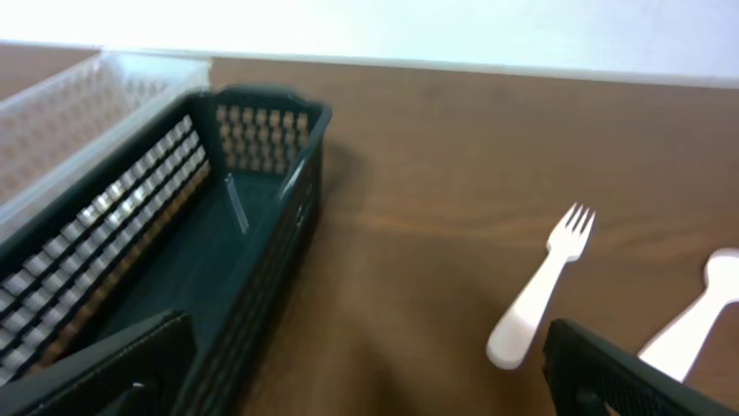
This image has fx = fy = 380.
In the gripper's camera frame: up or down to point at the white spoon at pixel column 671, row 351?
Shift down, then it points at the white spoon at pixel column 671, row 351.
Estimate how far the white spoon at pixel column 671, row 351 sits to the left or right of the gripper tips.
I'd say 19.2 centimetres right.
How far must the jaws travel forward to reach the level of the white spoon at pixel column 671, row 351?
It's 10.4 centimetres.
Say whether the white fork at pixel column 512, row 336 is less than 9.1 centimetres from the pincer tips.
no
The tray at pixel column 173, row 232 — how far ahead of the fingertips along the approach axis?
19.2 centimetres ahead.
How much do the fingers need to go left or right to get in line with the tray at pixel column 173, row 232?
Estimate: 15.6 centimetres left.
